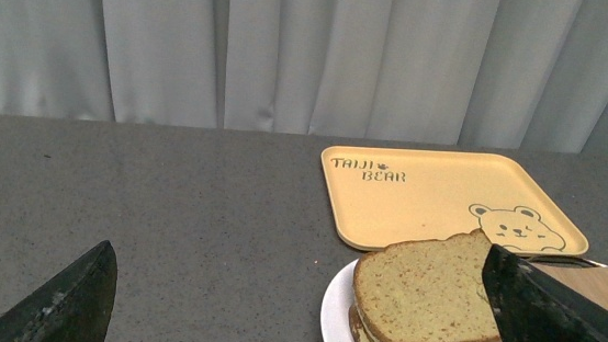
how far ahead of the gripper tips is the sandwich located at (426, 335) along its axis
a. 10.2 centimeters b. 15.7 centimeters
b
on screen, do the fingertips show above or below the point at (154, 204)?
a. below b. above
a
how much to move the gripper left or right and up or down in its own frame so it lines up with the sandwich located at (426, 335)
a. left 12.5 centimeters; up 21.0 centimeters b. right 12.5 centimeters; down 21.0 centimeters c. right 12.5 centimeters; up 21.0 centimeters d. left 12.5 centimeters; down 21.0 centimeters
b
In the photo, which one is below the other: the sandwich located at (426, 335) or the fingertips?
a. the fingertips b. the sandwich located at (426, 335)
b
